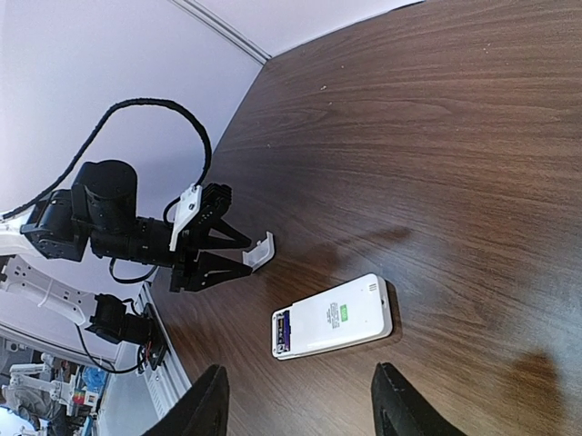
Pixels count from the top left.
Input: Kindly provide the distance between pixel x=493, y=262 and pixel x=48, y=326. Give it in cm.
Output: Roughly 95.0 centimetres in a straight line.
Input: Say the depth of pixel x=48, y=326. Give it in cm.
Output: It's 61.0 centimetres away.
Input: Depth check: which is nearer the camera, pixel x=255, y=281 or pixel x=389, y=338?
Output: Pixel x=389, y=338.
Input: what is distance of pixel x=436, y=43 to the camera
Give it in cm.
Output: Roughly 32.8 centimetres.
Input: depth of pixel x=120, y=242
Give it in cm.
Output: Roughly 31.1 centimetres from the viewpoint.
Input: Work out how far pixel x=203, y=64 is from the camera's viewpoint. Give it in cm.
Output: About 75.2 centimetres from the camera.
